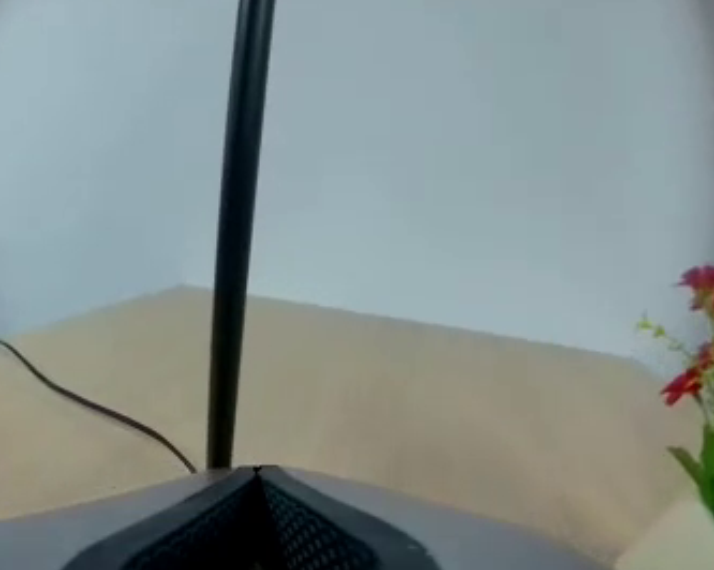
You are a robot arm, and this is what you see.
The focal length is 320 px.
Prompt: If I'm looking through this camera, how far away is the pole at x=241, y=133? In cm, please. Just the number.
Response: 8.1

Prompt: From where this photo was taken, how far away is pixel x=517, y=166? In cm, please. Just the number.
Response: 54.9

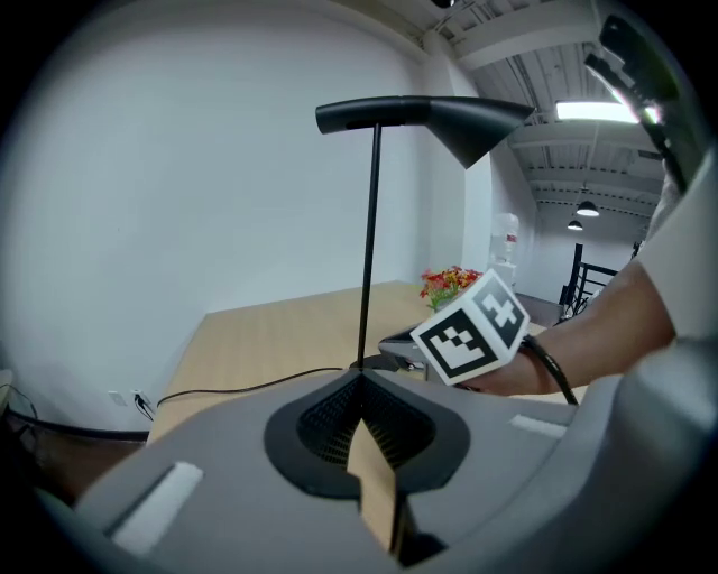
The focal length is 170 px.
Prompt: If I'm looking through this camera, how far away is the pole at x=369, y=235? In cm, please. Just the number.
Response: 22.0

Prompt: From where this photo was taken, how far away is pixel x=471, y=241? In cm, please. Just the number.
Response: 95.9

